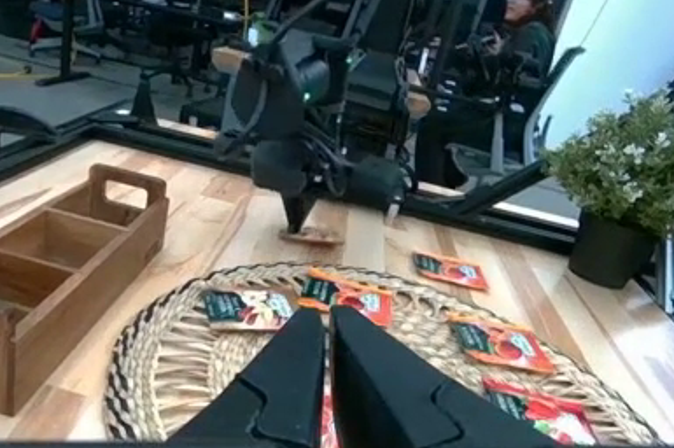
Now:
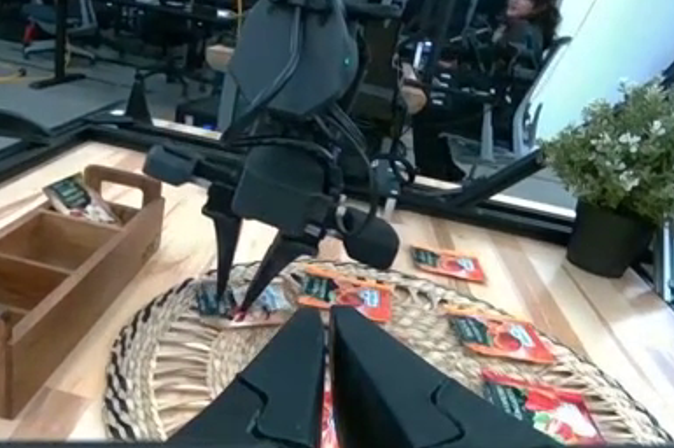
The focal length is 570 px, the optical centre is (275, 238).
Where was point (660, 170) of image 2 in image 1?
[665, 182]
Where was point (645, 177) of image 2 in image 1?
[648, 189]
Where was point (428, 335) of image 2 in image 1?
[429, 341]
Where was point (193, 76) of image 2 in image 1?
[198, 77]
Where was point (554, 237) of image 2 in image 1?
[556, 246]
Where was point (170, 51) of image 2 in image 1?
[176, 52]
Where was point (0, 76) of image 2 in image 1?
[6, 72]
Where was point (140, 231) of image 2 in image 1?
[144, 232]
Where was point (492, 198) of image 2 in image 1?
[495, 206]
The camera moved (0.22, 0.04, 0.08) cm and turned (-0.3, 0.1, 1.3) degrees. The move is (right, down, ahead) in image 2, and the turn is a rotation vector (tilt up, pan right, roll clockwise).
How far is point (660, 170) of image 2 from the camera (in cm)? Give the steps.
Same point in image 1: (665, 182)
Lens distortion: small
Corrected for the turn = (665, 182) rotated by (0.3, -0.1, -1.3) degrees = (662, 170)
Parallax in x = 662 − 660 = 2 px, too small to triangulate
Depth by eye ≈ 67.2 cm
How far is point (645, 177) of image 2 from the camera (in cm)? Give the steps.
Same point in image 1: (648, 189)
Lens distortion: small
Corrected for the turn = (648, 189) rotated by (0.3, -0.1, -1.3) degrees = (646, 178)
Parallax in x = 646 − 645 = 1 px, too small to triangulate
Depth by eye ≈ 67.5 cm
